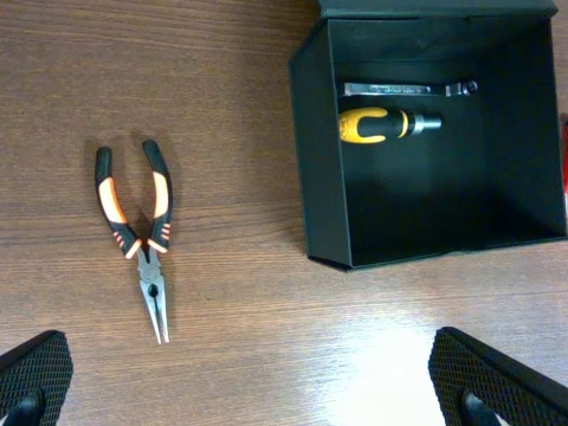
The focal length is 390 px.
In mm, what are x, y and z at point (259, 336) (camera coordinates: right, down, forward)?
(-22, 109, 339)

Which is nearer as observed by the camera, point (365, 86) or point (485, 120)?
point (365, 86)

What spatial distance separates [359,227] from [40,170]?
10.91 inches

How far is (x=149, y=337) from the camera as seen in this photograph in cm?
31.3

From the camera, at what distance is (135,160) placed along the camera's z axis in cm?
31.1

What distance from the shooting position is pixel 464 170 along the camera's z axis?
39.7 centimetres

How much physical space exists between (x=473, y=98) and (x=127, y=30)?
336mm

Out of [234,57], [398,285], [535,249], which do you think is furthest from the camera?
[535,249]

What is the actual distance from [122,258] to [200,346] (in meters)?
0.100

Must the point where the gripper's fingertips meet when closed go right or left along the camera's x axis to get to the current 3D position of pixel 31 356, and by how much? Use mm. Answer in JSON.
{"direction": "left", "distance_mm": 43}

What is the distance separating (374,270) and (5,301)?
0.316 meters

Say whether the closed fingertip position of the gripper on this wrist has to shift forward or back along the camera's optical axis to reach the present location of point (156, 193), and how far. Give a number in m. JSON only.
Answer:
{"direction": "forward", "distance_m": 0.210}

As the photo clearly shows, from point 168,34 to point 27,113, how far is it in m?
0.131

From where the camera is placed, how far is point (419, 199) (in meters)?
0.382

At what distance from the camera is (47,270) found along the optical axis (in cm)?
29.1

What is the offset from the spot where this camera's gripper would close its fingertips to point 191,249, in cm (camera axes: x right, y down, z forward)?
(-7.1, -0.3, 22.8)

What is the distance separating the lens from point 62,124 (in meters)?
0.295

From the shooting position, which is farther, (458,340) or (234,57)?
(234,57)

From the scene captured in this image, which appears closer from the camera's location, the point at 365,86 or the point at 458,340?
the point at 458,340

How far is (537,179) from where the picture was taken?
1.142ft

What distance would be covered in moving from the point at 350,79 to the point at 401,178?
104 millimetres

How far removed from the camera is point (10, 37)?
11.23 inches

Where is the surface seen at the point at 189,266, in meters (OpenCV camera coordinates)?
(-0.080, 0.046, 0.323)

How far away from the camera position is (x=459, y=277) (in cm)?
39.6

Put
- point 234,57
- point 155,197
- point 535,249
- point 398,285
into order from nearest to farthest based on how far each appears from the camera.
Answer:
point 155,197, point 234,57, point 398,285, point 535,249

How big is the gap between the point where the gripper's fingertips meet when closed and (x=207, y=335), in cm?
24.9

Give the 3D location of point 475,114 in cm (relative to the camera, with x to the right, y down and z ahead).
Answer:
(19.1, -9.9, 40.0)
